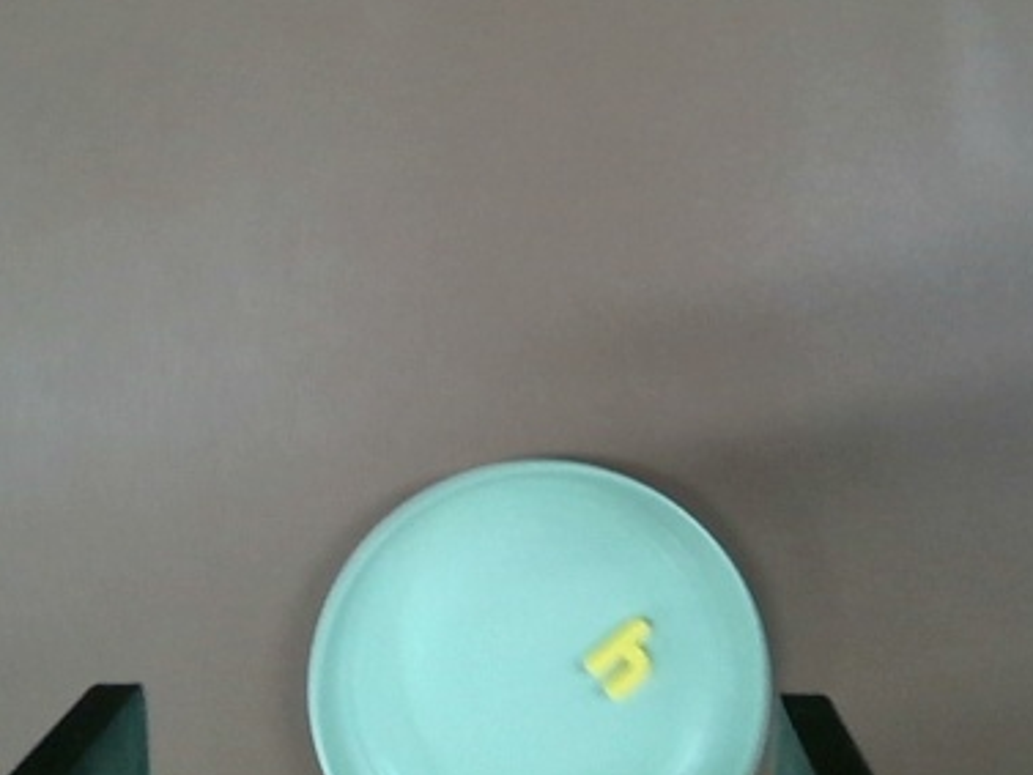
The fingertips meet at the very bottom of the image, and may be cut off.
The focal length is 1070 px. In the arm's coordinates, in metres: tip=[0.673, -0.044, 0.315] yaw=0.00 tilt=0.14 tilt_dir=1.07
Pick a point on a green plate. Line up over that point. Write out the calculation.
Green plate: at (543, 685)
Going straight down, the gripper lands at: (463, 511)
Gap right in the picture ~ 0.035 m
Gap up in the picture ~ -0.081 m
Picture right, in the arm's axes = (cos(yaw), sin(yaw)) = (cos(0.00), sin(0.00)) = (1.000, 0.000)
Picture up, in the arm's axes = (-sin(yaw), cos(yaw)) = (0.000, 1.000)
Move = gap right * picture right + gap up * picture up = 0.035 * (1.000, 0.000) + (-0.081) * (0.000, 1.000) = (0.035, -0.081) m
Target = tip + move = (0.673, -0.044) + (0.035, -0.081) = (0.708, -0.125) m
Length of the move = sqrt(0.035**2 + (-0.081)**2) = 0.088 m
Lined up to begin with (within 0.02 m)? 0.088 >= 0.02, so no
